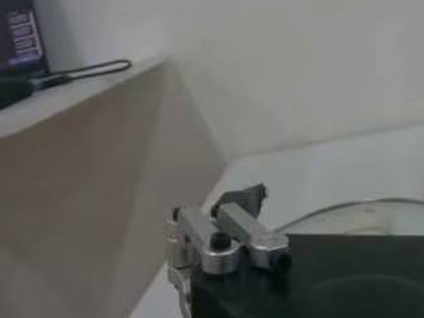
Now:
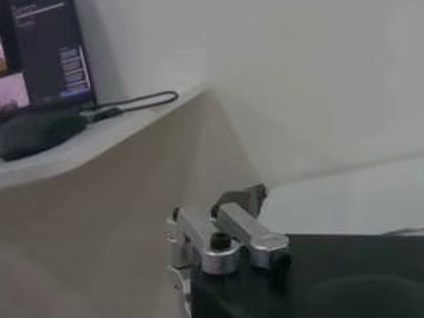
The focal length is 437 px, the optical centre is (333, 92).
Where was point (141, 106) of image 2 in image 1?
[93, 74]
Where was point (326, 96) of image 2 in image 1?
[288, 70]
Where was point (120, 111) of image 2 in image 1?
[70, 78]
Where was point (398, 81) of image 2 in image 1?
[359, 56]
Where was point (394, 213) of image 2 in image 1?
[348, 185]
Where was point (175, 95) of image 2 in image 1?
[128, 64]
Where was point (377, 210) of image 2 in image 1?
[332, 183]
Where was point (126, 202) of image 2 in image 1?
[81, 174]
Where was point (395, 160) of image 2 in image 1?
[355, 135]
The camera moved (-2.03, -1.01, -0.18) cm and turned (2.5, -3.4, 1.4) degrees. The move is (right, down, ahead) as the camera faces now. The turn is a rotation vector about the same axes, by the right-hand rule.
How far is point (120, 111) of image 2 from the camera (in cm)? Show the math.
Same point in image 1: (70, 78)
Lens distortion: small
With the camera's turn undone = (70, 78) rotated by (-2.5, 3.4, -1.4) degrees = (104, 103)
Disparity in x = 104 - 120 = -16 px
Pixels from centre = 104 - 333 = -229 px
Depth = (focal length * move right - pixels from centre * move ahead) / disparity = (437 * (-2.03) - (-229) * (-0.18)) / (-16) = (-887.11 - 41.22) / (-16) = -928.33 / (-16) = 58.0 cm
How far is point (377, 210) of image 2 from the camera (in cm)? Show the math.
Same point in image 1: (332, 183)
Lens distortion: small
With the camera's turn undone = (332, 183) rotated by (-2.5, 3.4, -1.4) degrees = (361, 203)
Disparity in x = 361 - 377 = -16 px
Pixels from centre = 361 - 333 = 28 px
Depth = (focal length * move right - pixels from centre * move ahead) / disparity = (437 * (-2.03) - 28 * (-0.18)) / (-16) = (-887.11 - (-5.04)) / (-16) = -882.07 / (-16) = 55.1 cm
